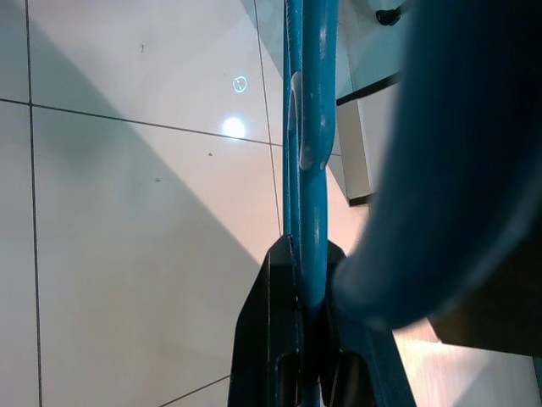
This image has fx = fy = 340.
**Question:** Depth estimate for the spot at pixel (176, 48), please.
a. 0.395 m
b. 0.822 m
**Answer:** b

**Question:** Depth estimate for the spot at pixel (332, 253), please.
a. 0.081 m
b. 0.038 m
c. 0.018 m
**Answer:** a

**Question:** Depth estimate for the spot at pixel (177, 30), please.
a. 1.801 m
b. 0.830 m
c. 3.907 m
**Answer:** b

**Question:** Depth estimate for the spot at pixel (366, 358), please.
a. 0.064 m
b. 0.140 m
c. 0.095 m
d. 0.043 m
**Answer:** a

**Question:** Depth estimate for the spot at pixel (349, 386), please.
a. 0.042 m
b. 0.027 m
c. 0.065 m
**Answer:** c

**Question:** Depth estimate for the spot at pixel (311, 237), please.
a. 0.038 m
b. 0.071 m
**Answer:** b

